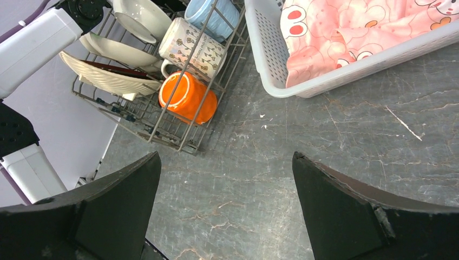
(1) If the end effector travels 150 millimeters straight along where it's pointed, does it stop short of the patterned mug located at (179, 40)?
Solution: yes
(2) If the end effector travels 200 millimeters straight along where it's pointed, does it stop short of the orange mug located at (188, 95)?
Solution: yes
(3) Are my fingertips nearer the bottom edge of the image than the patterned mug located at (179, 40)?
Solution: Yes.
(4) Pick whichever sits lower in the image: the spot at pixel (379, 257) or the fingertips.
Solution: The spot at pixel (379, 257) is lower in the image.
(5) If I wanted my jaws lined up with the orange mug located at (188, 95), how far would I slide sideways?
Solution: Estimate: 70 millimeters to the left.
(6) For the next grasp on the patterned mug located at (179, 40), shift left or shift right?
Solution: left
